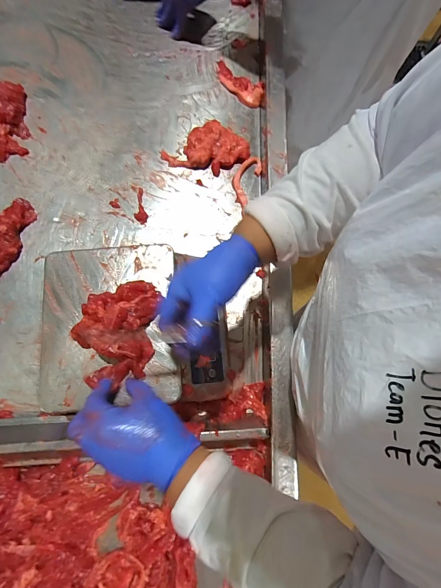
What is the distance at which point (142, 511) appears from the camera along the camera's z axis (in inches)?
17.43

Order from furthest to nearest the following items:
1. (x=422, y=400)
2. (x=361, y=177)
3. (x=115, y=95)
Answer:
(x=115, y=95) → (x=361, y=177) → (x=422, y=400)

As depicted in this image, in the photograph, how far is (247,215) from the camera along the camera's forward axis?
1.135 feet

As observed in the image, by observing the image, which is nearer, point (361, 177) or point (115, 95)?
point (361, 177)

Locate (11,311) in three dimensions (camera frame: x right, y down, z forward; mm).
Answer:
(-382, 32, 531)

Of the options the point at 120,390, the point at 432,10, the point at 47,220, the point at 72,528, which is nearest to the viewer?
the point at 120,390

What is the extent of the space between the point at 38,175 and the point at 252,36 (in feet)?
1.815

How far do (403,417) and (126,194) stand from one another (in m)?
0.583

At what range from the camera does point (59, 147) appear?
621 millimetres

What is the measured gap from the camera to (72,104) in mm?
649

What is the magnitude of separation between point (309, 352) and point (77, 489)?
42.1 centimetres

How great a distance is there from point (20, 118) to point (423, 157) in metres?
0.723

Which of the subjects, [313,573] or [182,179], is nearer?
[313,573]

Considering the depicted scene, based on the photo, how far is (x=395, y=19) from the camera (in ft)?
2.445

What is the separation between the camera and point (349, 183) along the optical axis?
0.332 m

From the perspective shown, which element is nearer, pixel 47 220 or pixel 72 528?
pixel 72 528

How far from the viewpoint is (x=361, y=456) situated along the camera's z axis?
7.65 inches

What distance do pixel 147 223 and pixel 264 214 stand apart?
320 mm

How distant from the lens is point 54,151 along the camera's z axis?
61.8 centimetres

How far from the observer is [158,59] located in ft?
2.218

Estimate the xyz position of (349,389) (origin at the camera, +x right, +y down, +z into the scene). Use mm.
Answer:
(93, 70, 220)

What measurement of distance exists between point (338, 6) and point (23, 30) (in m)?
0.663

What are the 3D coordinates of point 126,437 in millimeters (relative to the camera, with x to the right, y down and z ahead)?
(-98, 148, 296)
